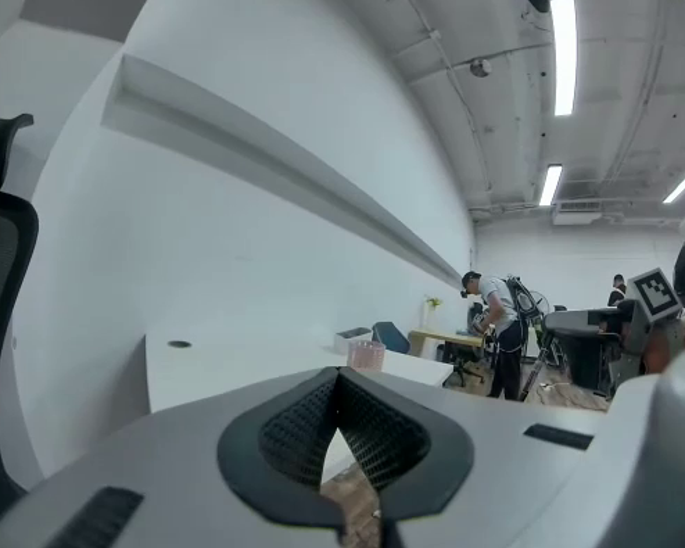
What distance is there between the spot at pixel (419, 244) and the spot at pixel (193, 293)?
A: 0.84 meters
B: 1.75 meters
C: 0.40 meters
Answer:
B
What distance is there between the spot at pixel (397, 337) and the spot at pixel (476, 161)?
A: 5.96 meters
B: 3.04 meters
Answer:
B
What distance is there between the spot at pixel (454, 312) and the spot at pixel (290, 344)?
A: 3.53 meters
B: 2.18 meters
Answer:
A
Let me know the depth of the spot at pixel (397, 337).
A: 1.57 meters
B: 3.09 meters
C: 0.80 meters
Answer:
A
Farther one, the spot at pixel (495, 225) or the spot at pixel (193, 293)?
A: the spot at pixel (193, 293)
B: the spot at pixel (495, 225)
Answer:
B
How far back from the lens is the spot at pixel (476, 161)?
A: 2.73 meters
B: 5.74 meters
Answer:
A
Estimate the camera's range to the spot at pixel (290, 344).
A: 0.78 meters
B: 0.49 meters
C: 0.31 meters
Answer:
A
distance camera the spot at pixel (454, 312)
A: 3.51 meters
B: 6.40 meters
Answer:
A
